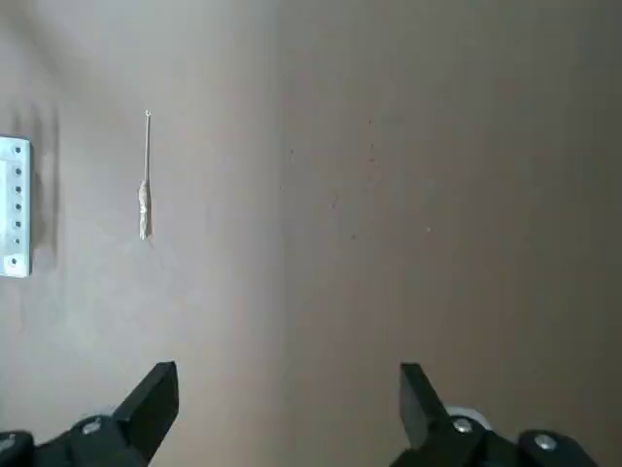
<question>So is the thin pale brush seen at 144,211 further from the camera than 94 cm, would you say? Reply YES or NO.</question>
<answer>NO</answer>
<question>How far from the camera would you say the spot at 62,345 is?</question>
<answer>about 62.5 cm</answer>
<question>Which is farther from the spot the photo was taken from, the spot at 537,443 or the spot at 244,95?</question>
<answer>the spot at 244,95</answer>
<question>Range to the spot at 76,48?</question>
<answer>about 56.5 cm</answer>
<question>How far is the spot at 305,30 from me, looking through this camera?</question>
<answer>about 54.2 cm</answer>
